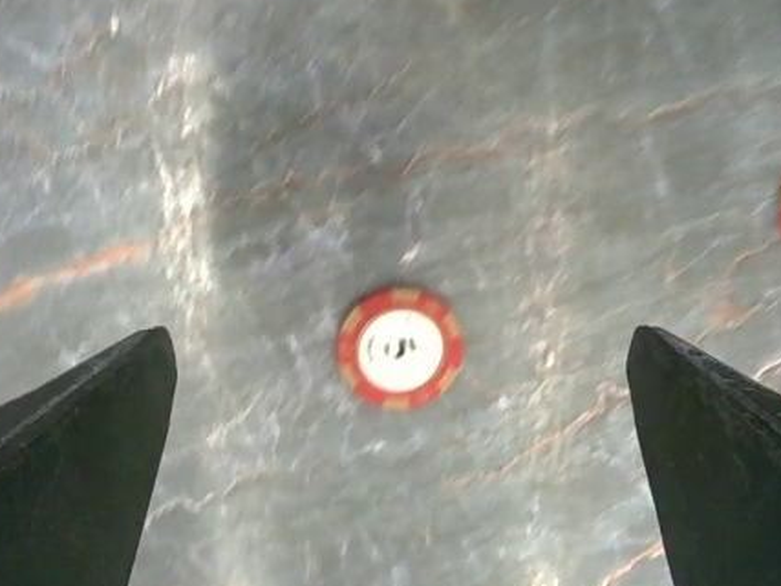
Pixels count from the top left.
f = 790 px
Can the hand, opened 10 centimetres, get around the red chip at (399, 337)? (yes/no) yes
